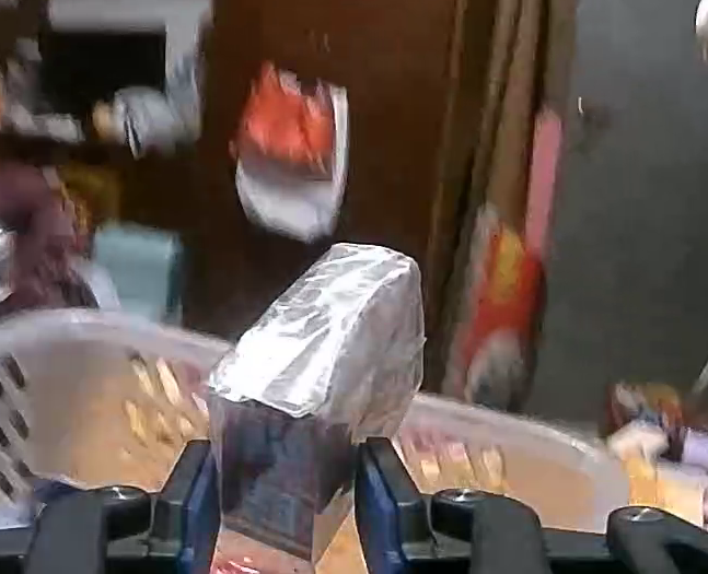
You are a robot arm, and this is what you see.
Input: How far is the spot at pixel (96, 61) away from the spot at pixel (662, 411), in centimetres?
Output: 237.0 centimetres
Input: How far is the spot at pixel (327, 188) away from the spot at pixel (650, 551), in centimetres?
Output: 229.0 centimetres
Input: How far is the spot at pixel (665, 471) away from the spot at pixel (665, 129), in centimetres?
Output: 151.7 centimetres
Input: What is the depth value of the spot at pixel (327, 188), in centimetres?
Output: 234.9 centimetres
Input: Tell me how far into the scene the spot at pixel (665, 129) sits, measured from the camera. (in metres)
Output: 2.383 metres
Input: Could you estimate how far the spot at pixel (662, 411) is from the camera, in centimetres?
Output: 154.3 centimetres
